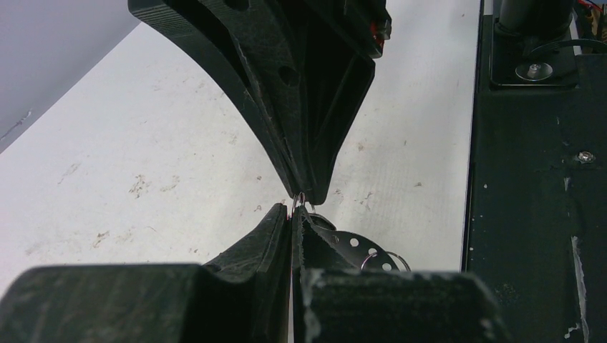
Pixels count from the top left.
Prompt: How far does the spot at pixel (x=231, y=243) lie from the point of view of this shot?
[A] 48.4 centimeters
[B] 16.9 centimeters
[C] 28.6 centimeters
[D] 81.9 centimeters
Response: C

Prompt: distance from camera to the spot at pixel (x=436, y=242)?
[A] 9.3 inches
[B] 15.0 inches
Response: A

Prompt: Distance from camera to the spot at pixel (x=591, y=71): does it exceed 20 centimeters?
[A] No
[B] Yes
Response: B

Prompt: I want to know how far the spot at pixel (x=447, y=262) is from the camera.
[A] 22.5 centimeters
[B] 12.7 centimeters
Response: A

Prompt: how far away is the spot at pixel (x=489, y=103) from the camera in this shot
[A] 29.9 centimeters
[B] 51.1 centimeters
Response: A

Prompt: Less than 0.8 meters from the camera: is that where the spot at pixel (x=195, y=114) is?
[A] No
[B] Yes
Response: B

